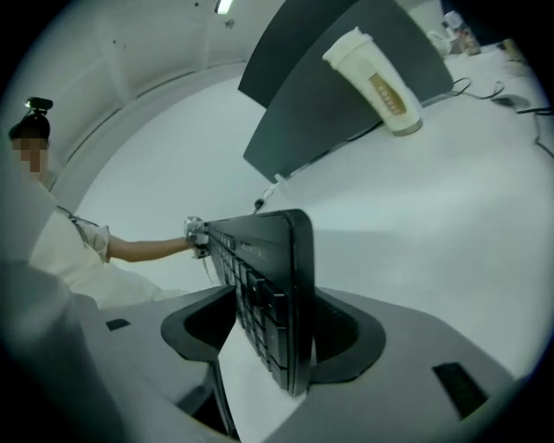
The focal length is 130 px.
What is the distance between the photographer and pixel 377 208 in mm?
133

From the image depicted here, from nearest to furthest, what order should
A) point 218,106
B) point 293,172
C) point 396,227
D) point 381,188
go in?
point 396,227, point 381,188, point 293,172, point 218,106

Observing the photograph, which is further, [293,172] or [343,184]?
[293,172]

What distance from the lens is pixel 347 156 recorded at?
288 mm

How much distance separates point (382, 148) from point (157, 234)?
170.7 centimetres

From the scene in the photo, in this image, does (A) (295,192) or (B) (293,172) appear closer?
(A) (295,192)

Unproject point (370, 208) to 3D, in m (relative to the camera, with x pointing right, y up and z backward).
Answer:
(0.118, 0.017, -0.142)

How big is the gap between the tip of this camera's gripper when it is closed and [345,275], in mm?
78

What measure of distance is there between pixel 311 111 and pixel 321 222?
33.3cm

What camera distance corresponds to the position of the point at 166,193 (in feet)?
3.485

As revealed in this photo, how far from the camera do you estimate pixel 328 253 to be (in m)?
0.153

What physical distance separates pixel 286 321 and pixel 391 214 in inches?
5.64

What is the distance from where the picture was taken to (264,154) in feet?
1.874

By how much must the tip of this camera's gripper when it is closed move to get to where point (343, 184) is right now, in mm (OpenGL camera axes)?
(134, 121, -117)

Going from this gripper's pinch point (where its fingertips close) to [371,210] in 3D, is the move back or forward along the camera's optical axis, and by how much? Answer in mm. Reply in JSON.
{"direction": "forward", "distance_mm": 32}

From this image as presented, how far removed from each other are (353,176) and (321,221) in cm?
11.0

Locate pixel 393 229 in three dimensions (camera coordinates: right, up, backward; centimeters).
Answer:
(11.5, -0.8, -10.2)

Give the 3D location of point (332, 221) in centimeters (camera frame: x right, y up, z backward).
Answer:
(8.5, -0.1, -18.4)

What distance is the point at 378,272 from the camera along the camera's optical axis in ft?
0.301

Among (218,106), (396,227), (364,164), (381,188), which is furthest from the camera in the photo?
(218,106)

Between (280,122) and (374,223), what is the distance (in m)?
0.437

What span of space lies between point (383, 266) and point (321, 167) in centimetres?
35.9

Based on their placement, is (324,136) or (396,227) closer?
(396,227)

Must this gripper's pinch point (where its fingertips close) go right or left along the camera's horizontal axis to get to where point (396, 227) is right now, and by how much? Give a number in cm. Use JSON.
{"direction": "right", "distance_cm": 12.5}

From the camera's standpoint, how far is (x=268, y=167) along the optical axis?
639 millimetres

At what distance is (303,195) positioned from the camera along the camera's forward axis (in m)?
0.342

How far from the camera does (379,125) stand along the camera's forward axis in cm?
24.6
